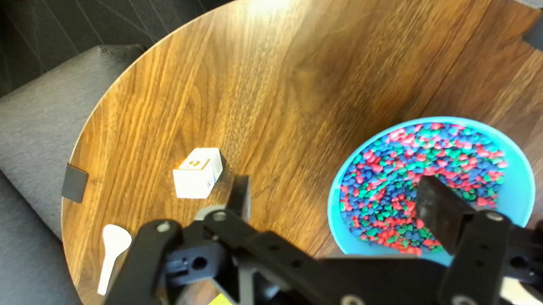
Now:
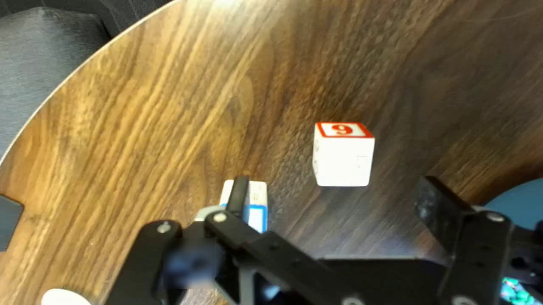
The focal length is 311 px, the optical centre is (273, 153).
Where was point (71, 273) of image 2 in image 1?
[118, 215]
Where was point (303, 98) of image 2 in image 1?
[228, 94]
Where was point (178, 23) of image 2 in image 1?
[152, 61]
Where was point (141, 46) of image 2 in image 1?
[136, 76]
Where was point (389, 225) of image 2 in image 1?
[303, 171]
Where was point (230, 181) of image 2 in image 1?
[196, 149]
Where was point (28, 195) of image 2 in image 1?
[89, 167]
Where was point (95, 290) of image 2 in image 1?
[132, 227]
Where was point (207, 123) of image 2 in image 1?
[177, 114]
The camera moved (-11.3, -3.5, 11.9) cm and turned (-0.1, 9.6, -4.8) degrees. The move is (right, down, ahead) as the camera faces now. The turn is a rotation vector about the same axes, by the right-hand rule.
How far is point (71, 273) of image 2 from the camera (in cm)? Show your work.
Match in image 1: (118, 215)
Lens distortion: small
Without the rotation = (118, 215) rotated by (0.1, -9.6, 4.8) degrees = (41, 204)
Disparity in y = 204 − 273 = -69 px
Pixels from centre = 204 − 153 = 51 px
Depth = (focal length × move down − pixels from centre × move ahead) ÷ disparity = (311 × (-3.5) − 51 × 11.9) ÷ (-69) = (-1088.5 − 606.9) ÷ (-69) = -1695.4 ÷ (-69) = 24.6 cm
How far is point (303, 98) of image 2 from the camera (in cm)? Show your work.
Match in image 1: (228, 94)
Lens distortion: small
Without the rotation = (228, 94) rotated by (0.1, -9.6, 4.8) degrees = (178, 85)
Disparity in x = 178 − 303 = -125 px
Pixels from centre = 178 − 273 = -95 px
Depth = (focal length × move right − pixels from centre × move ahead) ÷ disparity = (311 × (-11.3) − (-95) × 11.9) ÷ (-125) = (-3514.3 − (-1130.5)) ÷ (-125) = -2383.8 ÷ (-125) = 19.1 cm
